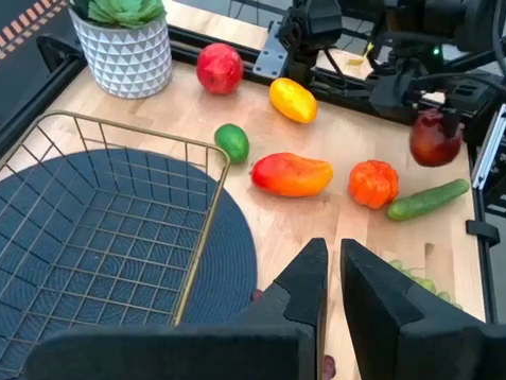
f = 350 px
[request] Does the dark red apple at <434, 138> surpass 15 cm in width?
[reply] Nope
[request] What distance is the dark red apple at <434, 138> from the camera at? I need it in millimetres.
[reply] 498 mm
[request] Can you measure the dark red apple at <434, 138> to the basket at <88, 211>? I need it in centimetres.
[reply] 49.3 cm
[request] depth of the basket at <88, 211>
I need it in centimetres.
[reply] 45.9 cm
